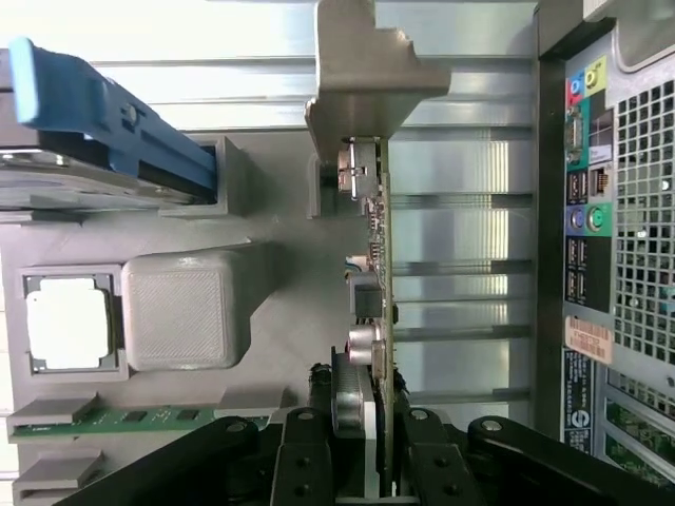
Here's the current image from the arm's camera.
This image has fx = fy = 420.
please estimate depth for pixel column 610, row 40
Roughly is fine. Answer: 191 millimeters
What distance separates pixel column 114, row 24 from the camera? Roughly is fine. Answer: 236 millimeters
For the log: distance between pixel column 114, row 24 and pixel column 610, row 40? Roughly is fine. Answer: 261 millimeters
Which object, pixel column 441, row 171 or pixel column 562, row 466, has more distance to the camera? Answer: pixel column 441, row 171
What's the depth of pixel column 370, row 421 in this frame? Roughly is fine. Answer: 107 millimeters
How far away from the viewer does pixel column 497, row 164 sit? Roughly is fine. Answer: 245 millimeters
